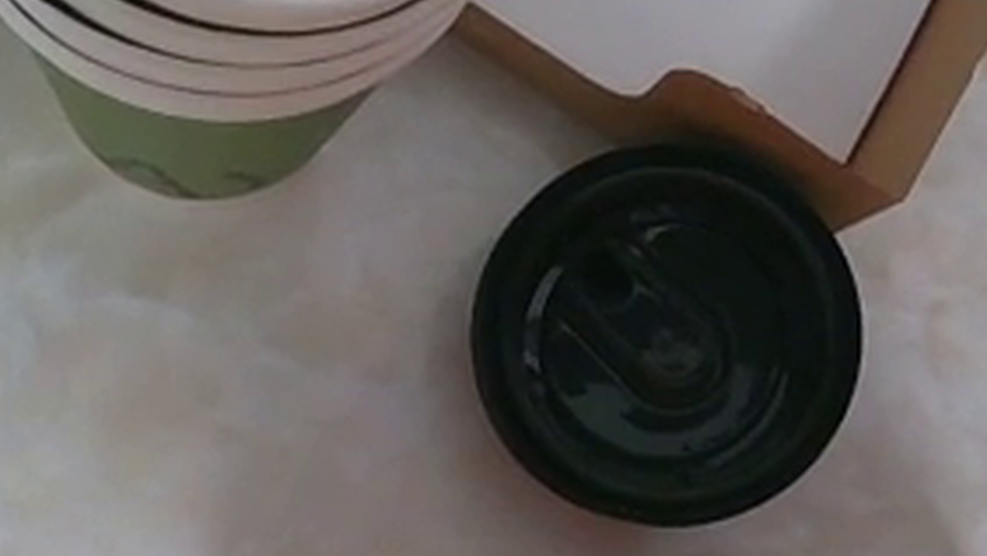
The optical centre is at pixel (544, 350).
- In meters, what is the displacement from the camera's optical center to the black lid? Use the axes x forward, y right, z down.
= (0.337, 0.029, -0.011)
